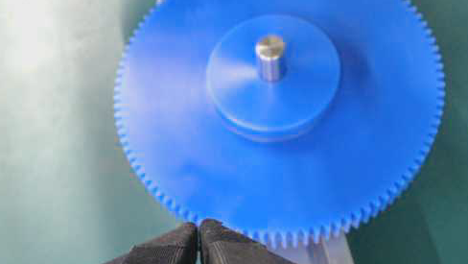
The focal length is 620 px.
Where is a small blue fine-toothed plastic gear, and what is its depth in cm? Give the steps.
Location: (294, 158)
Opposite edges: (115, 113), (441, 113)
Size in pixels = 441 − 115 = 326 px
Physical size ≈ 14.5 cm
Depth = focal length × physical size / size in pixels = 620 × 14.5 / 326 = 27.6 cm
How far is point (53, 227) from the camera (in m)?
0.331
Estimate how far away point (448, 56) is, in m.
0.330
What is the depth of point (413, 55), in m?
0.278
